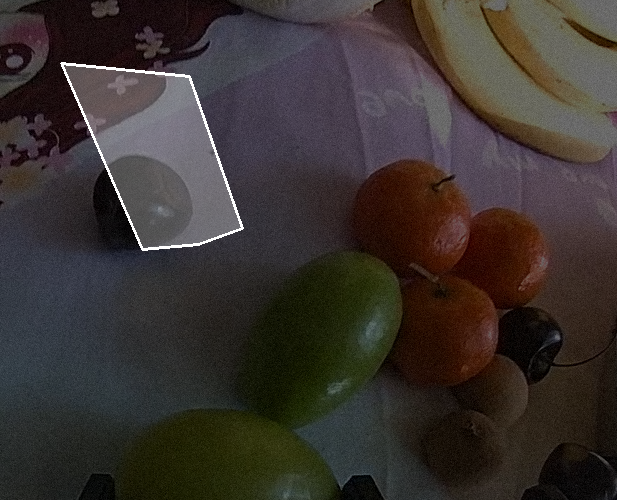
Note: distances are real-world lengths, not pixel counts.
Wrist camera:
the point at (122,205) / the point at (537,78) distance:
8.6 inches
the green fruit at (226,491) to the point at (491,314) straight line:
4.0 inches
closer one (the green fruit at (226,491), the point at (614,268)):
The green fruit at (226,491)
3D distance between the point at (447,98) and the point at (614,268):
4.8 inches
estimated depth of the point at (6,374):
4.6 inches
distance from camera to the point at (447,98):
9.6 inches
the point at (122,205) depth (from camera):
5.3 inches
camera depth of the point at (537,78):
9.5 inches
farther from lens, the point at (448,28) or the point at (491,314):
The point at (448,28)
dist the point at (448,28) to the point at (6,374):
9.1 inches
